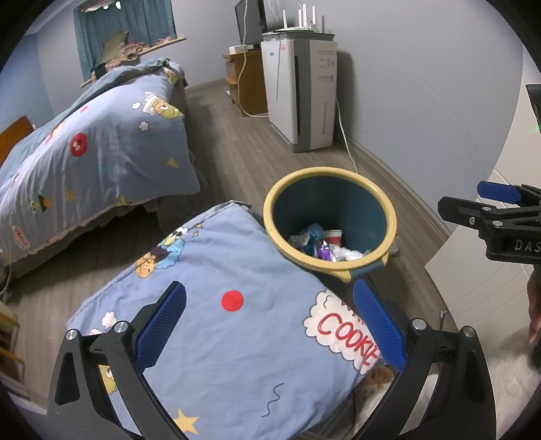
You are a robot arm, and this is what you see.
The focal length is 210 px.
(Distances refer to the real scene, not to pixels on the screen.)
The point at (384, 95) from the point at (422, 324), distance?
around 0.84 m

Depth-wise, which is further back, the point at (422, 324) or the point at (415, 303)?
the point at (415, 303)

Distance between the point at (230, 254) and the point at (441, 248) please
around 0.57 m

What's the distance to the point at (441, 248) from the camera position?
around 0.45 m

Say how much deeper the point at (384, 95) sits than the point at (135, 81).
around 0.12 m

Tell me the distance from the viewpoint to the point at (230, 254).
around 0.36 m

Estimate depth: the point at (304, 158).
around 0.96 m

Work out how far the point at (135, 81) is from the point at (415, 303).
around 1.15 m

